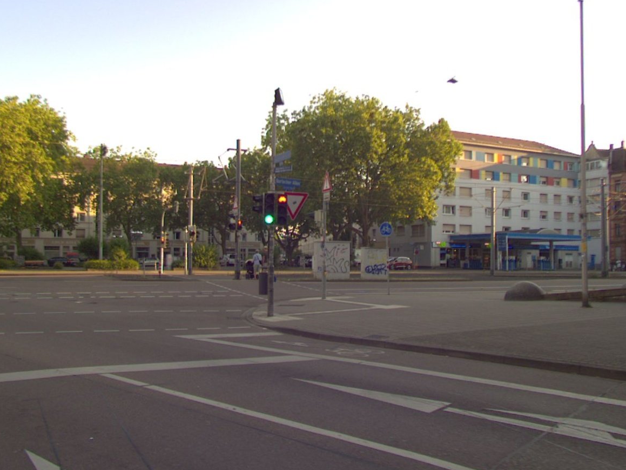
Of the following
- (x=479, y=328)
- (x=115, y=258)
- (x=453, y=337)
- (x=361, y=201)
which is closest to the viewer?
(x=453, y=337)

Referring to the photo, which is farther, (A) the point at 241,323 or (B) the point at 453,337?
(A) the point at 241,323

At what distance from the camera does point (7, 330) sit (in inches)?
417

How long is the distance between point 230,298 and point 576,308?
458 inches

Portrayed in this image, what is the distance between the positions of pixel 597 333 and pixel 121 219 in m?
72.1

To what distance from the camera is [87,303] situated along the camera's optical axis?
17126 millimetres

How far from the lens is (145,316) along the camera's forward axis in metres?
13.9

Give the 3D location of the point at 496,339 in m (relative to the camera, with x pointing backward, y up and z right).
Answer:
(-9.24, -1.72, 3.08)

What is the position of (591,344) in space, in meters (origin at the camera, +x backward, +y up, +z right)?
(-8.69, -1.68, 4.35)

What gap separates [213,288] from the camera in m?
24.8

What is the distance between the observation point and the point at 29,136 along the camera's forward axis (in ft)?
166

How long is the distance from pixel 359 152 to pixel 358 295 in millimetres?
34624

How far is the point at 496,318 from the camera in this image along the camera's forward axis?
12508 millimetres

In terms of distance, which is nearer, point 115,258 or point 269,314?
point 269,314

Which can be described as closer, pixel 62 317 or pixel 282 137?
pixel 62 317

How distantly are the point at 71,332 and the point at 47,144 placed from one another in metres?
45.2

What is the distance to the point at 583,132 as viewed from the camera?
14383mm

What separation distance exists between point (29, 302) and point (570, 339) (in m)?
15.5

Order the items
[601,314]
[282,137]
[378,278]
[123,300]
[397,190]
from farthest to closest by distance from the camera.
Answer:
[282,137] > [397,190] > [378,278] > [123,300] > [601,314]

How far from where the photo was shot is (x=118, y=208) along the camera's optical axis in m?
73.5

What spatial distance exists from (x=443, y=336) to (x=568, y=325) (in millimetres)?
3010

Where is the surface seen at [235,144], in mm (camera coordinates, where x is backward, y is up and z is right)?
(-29527, 4862, -4275)

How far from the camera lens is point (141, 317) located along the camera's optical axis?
13.6 metres
